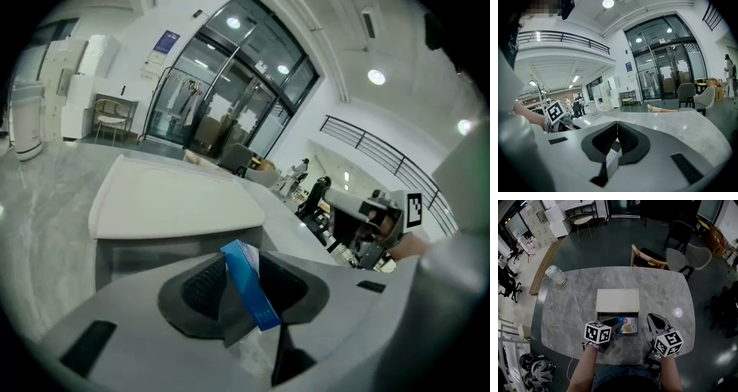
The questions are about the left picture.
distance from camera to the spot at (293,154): 13 feet.
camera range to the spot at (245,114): 8 feet.
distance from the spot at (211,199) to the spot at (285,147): 13 feet.
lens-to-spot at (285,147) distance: 12 feet.
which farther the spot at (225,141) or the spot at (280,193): The spot at (280,193).
